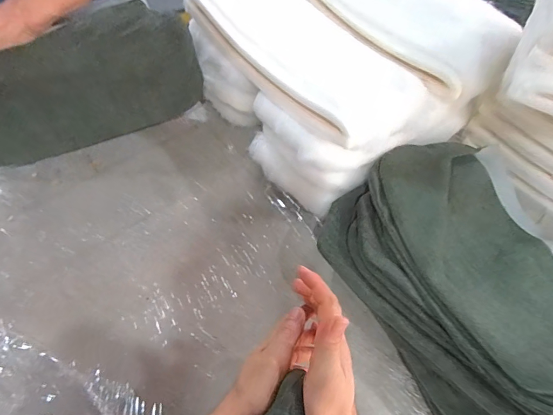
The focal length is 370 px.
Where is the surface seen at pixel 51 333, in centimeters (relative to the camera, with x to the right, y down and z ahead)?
(-34.1, 19.3, 57.2)

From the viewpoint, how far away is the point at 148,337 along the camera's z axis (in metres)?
0.575

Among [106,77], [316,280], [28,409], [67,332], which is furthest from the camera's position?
[106,77]

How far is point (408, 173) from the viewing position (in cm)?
61.4

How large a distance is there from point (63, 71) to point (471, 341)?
2.398 feet

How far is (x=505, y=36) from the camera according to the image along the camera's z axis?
654 mm

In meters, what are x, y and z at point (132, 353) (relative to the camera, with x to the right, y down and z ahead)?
(-0.216, 0.222, 0.560)

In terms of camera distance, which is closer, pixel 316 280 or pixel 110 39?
pixel 316 280

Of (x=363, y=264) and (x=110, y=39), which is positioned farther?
(x=110, y=39)

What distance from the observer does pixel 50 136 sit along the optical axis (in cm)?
71.5

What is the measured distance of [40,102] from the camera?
2.141 feet

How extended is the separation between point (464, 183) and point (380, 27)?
35.0 centimetres

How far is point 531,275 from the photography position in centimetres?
56.1

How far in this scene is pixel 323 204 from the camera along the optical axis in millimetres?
669

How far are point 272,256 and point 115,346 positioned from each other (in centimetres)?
28.8

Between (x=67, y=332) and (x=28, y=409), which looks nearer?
(x=28, y=409)

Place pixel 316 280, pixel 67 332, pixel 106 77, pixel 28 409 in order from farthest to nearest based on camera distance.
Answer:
pixel 106 77
pixel 67 332
pixel 28 409
pixel 316 280

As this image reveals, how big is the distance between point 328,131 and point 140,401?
479mm

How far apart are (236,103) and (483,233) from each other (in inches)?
19.86

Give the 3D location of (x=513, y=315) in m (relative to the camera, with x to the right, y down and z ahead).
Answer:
(0.340, 0.155, 0.512)

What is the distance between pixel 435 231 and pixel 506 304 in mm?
145

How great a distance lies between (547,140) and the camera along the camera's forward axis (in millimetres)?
659

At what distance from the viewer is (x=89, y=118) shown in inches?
28.51
